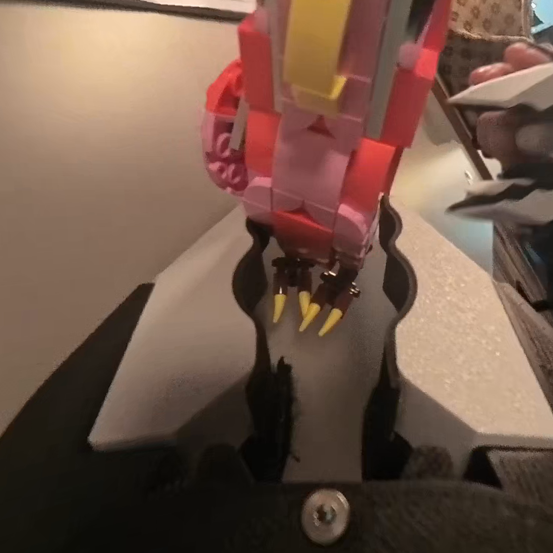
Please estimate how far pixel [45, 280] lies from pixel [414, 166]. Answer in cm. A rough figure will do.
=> 33
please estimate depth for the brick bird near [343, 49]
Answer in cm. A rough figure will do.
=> 7
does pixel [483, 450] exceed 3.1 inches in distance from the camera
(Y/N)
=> N
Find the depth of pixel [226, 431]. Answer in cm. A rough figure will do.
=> 7
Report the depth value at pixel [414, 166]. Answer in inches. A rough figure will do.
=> 14
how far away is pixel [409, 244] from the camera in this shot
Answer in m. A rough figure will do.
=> 0.10
